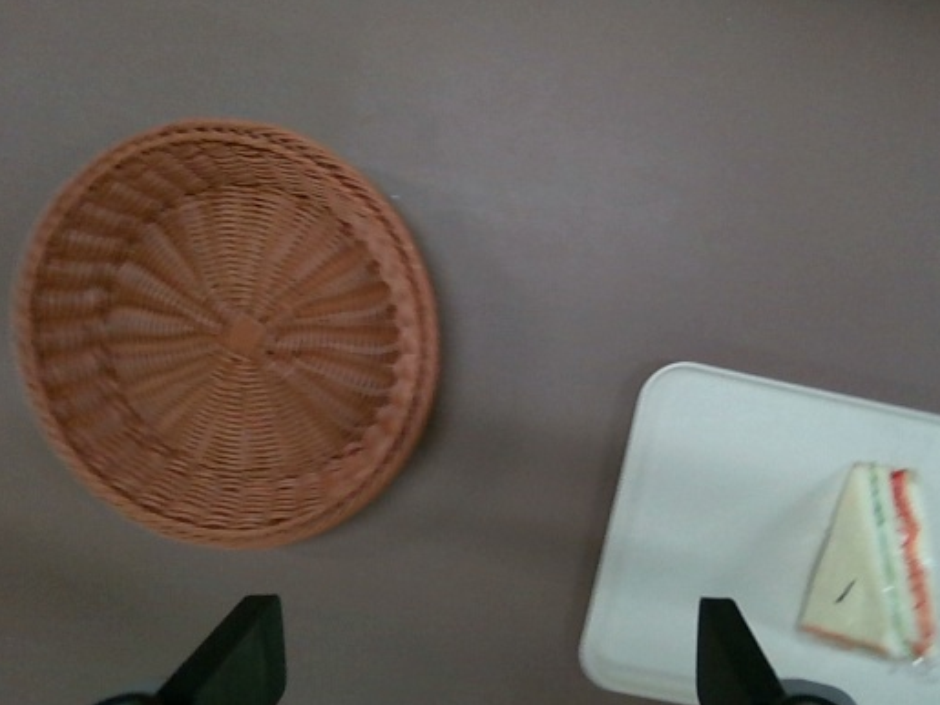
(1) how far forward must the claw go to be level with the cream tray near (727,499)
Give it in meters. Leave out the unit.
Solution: 0.37
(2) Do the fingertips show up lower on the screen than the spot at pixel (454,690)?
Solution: no
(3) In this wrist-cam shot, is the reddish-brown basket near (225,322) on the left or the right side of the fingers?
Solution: left
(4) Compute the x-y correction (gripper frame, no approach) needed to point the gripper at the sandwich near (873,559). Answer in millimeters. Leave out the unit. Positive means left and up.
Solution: (-242, -129)
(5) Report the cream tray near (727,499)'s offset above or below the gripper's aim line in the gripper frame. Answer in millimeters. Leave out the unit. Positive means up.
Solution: -104
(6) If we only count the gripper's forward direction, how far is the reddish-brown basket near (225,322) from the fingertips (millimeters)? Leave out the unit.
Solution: 367
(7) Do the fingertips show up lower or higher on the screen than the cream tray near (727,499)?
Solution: lower
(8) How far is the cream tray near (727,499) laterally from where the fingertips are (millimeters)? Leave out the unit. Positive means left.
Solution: -152
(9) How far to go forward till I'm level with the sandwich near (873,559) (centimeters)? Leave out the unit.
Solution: 31
